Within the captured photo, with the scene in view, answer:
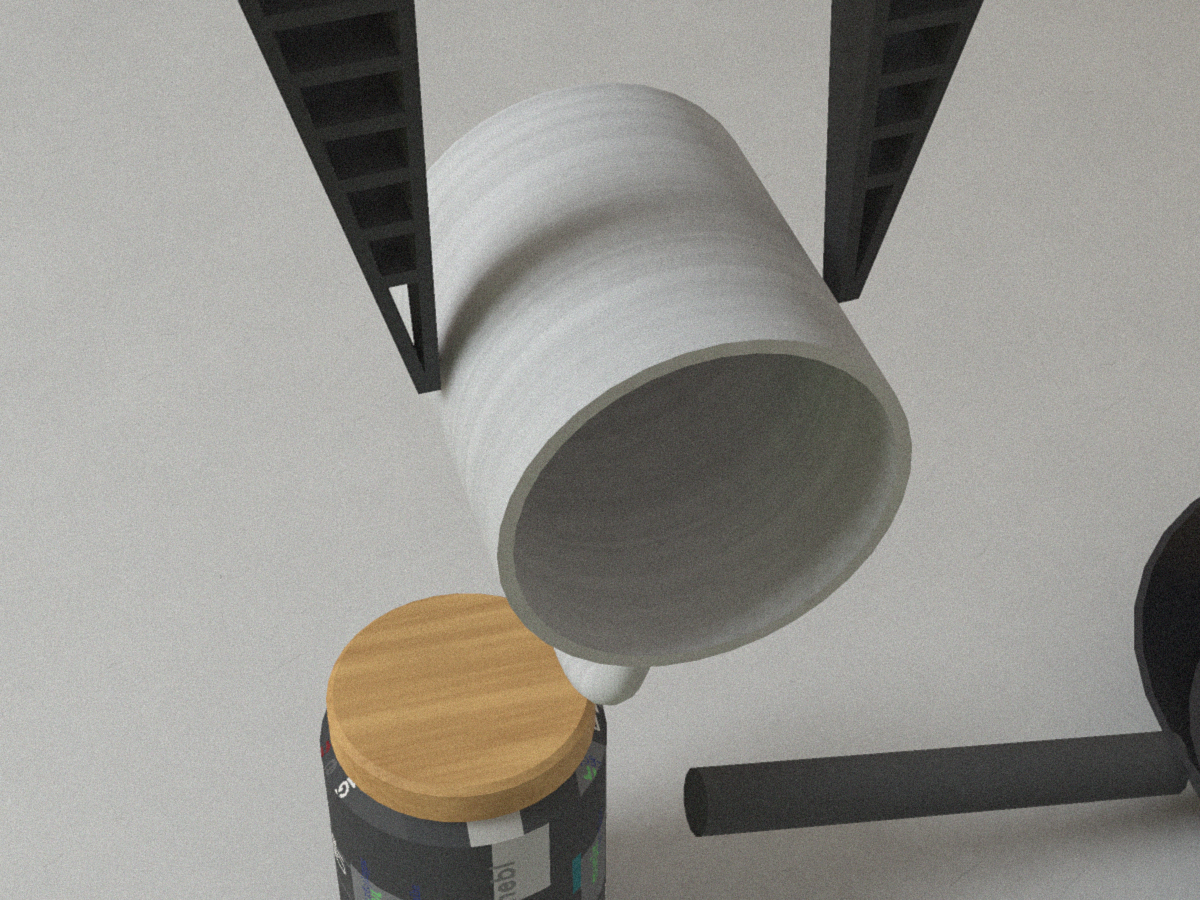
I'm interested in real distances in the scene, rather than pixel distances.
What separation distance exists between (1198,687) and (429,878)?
0.326m

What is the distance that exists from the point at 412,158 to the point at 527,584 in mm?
87

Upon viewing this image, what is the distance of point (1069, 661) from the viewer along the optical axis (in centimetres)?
79.3

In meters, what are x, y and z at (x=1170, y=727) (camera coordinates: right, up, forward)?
(0.193, -0.094, 0.715)

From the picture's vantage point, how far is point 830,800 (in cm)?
66.4

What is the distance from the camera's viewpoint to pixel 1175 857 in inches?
28.58

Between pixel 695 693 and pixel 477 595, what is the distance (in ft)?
0.571

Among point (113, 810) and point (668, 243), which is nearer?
point (668, 243)

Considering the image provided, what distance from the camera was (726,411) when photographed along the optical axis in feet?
1.456

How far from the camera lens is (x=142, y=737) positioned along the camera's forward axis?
30.09 inches

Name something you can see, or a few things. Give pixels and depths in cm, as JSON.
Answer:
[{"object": "mug", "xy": [688, 464], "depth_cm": 44.1}]

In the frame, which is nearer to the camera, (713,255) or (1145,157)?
(713,255)

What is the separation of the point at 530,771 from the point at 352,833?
6.0 cm

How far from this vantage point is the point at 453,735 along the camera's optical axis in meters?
0.589

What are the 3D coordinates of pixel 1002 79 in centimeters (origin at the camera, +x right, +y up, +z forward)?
(20.8, 19.1, 109.0)

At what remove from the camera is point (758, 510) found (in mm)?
426

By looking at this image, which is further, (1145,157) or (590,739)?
(1145,157)

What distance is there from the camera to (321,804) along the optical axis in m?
0.742
